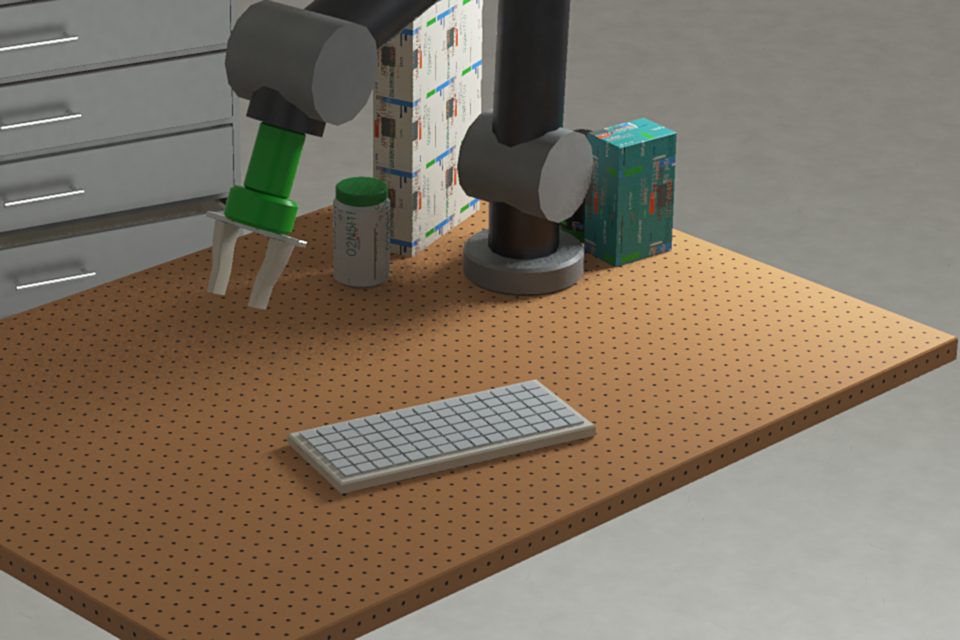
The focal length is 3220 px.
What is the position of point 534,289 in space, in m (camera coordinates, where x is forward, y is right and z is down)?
(3.759, 0.064, -0.036)

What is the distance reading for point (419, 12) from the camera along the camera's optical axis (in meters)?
3.456

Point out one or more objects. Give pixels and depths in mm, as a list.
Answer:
- keyboard (440, 436): 3391 mm

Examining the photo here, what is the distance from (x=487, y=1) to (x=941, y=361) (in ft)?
13.595

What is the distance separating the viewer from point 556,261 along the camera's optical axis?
3.772 metres

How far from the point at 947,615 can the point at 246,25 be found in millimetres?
2066

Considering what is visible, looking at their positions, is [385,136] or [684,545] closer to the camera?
[385,136]

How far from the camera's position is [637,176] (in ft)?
12.520

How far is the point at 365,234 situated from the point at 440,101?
211 millimetres

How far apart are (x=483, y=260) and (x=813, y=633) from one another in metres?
1.400

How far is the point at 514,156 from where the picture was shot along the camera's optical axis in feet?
12.194

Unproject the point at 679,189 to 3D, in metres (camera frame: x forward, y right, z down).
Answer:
(6.616, 0.410, -0.268)

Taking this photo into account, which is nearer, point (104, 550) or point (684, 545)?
point (104, 550)

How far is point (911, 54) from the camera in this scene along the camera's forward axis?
290.99 inches

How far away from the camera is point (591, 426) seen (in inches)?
134.75

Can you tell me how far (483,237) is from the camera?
383.5cm

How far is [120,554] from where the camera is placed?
10.425 feet

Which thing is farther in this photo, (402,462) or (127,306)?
(127,306)
